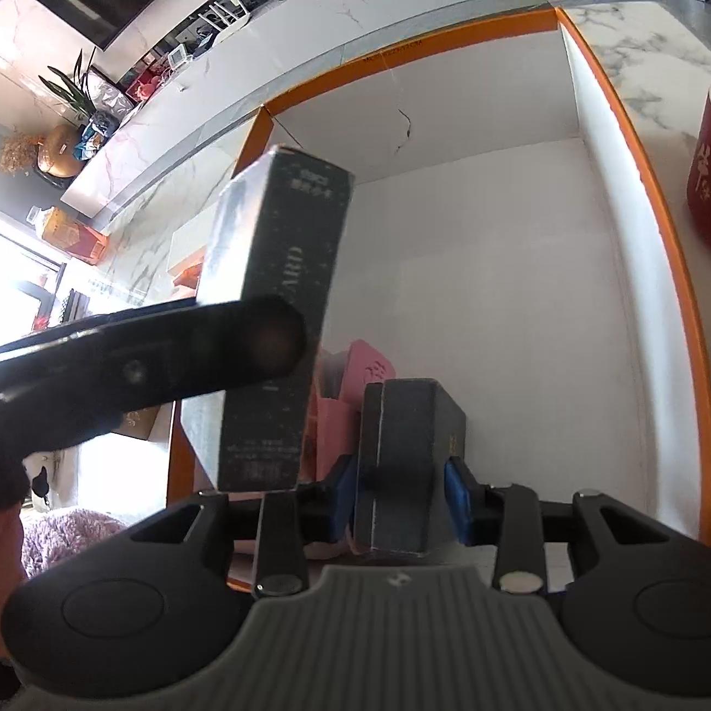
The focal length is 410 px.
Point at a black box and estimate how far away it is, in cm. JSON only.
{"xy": [413, 425], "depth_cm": 13.8}
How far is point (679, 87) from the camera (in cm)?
22.8
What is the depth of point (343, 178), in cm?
8.4
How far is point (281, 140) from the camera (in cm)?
25.5
